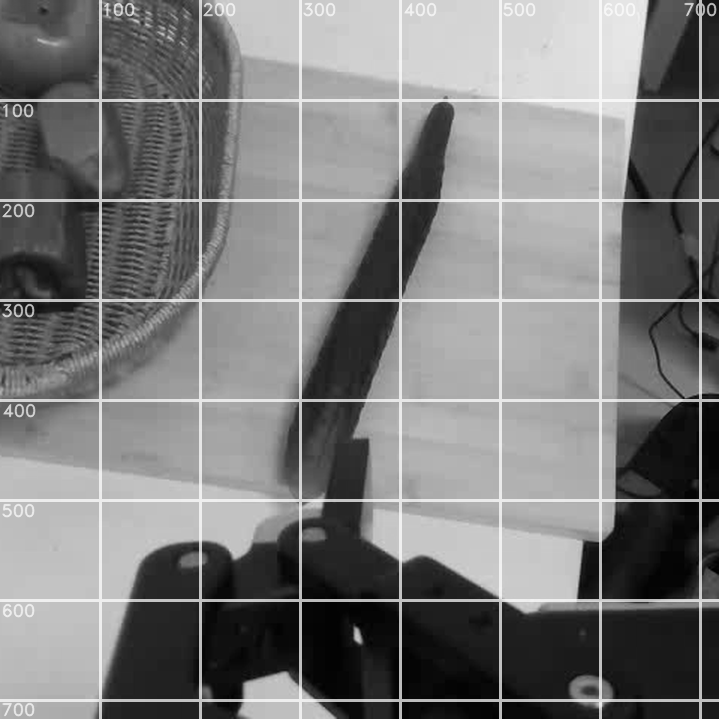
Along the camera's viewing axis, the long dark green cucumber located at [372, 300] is sixty-one centimetres out.
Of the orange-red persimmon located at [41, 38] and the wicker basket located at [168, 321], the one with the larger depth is the orange-red persimmon.
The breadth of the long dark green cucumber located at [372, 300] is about four centimetres.
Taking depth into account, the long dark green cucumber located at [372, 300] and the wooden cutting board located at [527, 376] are twelve centimetres apart.
